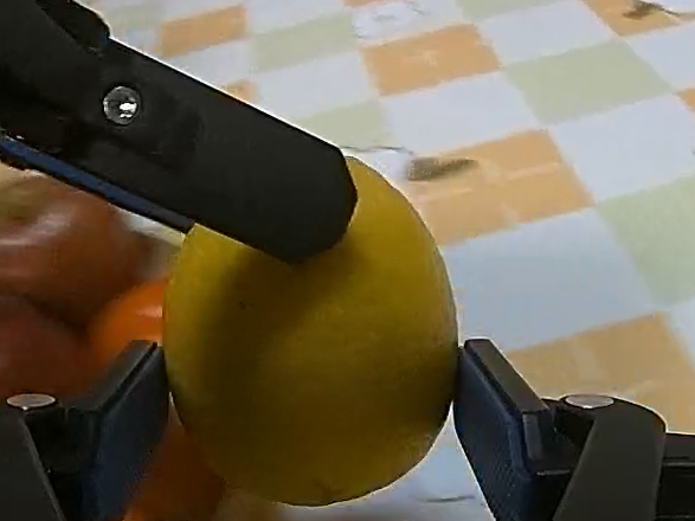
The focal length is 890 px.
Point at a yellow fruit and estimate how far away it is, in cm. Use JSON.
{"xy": [315, 375], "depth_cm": 12.5}
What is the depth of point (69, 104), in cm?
10.6
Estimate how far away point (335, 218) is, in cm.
12.5
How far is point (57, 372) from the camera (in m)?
0.203
